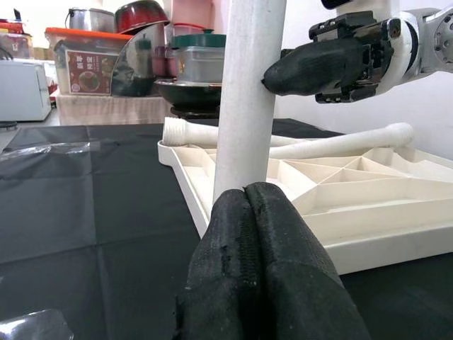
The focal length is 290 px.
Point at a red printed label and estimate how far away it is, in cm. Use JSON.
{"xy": [90, 69], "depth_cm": 113.8}
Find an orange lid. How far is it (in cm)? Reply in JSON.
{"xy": [57, 31], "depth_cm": 106.6}
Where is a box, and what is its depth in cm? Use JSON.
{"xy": [87, 54], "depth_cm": 112.0}
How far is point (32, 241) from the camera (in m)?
0.28
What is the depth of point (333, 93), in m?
0.21
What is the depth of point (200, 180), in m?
0.41
